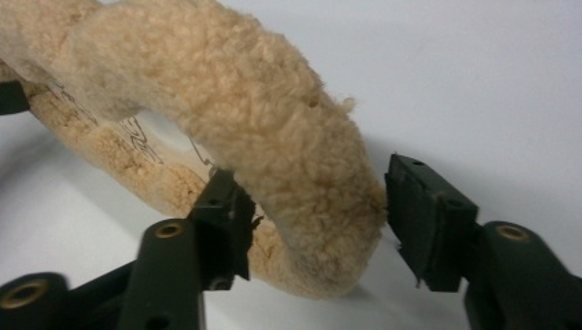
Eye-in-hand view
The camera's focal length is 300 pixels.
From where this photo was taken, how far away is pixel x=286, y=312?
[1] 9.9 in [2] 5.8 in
2

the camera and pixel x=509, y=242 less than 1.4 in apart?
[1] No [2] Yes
1

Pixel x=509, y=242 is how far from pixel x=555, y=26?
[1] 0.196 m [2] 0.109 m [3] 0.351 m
1

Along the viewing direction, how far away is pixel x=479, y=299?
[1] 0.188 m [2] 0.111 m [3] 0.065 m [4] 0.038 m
3

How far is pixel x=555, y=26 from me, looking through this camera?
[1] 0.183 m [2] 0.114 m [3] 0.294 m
1

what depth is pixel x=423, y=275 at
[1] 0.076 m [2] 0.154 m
1

